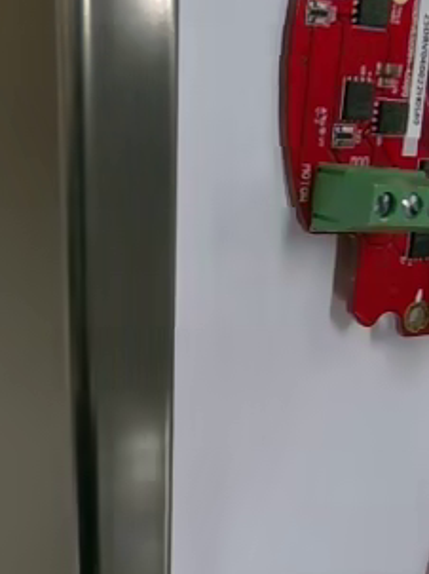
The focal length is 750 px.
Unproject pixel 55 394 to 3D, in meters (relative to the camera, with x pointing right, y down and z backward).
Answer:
(-0.028, 0.019, -0.131)

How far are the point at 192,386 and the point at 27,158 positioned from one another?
6.0cm

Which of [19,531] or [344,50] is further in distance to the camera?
[344,50]

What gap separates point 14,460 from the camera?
130mm

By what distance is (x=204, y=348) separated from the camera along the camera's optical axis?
155 mm

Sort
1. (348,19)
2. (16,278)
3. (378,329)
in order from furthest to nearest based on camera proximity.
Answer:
1. (378,329)
2. (348,19)
3. (16,278)

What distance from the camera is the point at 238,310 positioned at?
158 mm

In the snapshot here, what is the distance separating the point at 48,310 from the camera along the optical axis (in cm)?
12.7

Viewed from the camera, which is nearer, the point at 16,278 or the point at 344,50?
the point at 16,278

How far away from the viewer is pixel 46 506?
13.5 centimetres

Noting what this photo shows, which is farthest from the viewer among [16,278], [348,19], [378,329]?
[378,329]

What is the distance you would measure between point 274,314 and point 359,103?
46mm

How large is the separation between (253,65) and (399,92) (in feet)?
0.113

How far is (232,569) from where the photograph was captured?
0.172 metres

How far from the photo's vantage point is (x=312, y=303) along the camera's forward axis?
16.8 cm

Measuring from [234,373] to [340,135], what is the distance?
5.3 centimetres

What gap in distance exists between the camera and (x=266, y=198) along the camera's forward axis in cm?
15.6

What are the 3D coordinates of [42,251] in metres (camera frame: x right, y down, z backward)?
(-0.029, -0.006, -0.125)

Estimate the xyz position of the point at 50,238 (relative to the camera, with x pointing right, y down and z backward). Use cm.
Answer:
(-2.8, -0.8, -12.5)

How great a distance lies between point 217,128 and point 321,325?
0.052 meters

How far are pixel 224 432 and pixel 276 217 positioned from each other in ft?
0.154

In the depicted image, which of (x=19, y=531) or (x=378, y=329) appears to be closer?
(x=19, y=531)

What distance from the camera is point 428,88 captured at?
16.7 centimetres
